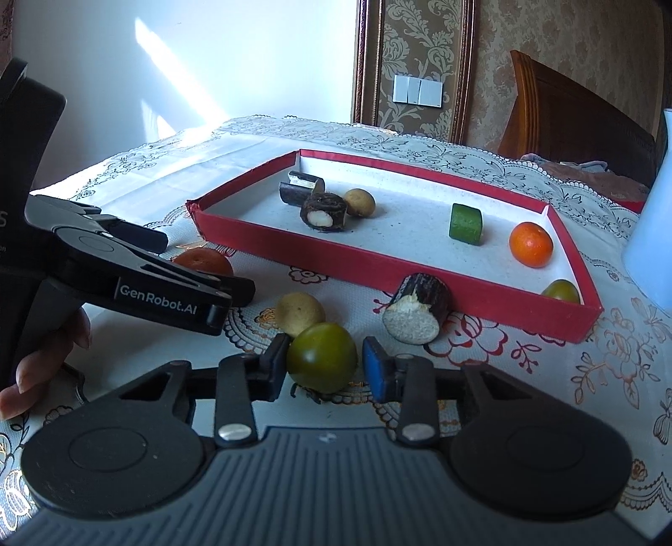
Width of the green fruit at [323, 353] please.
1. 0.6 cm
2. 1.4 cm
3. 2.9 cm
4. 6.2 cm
3.
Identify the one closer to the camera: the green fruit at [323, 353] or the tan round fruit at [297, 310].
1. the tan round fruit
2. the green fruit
2.
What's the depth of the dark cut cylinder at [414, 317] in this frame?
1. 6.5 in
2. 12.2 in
1.
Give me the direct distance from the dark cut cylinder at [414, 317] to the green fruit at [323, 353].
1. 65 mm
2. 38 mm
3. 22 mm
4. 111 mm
1.
